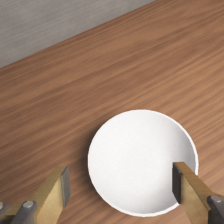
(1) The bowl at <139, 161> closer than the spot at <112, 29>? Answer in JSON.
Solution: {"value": true}
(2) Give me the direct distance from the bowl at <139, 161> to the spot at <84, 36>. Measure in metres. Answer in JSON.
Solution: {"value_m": 0.392}
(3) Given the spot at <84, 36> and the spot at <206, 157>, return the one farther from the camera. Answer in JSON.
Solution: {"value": "spot at <84, 36>"}
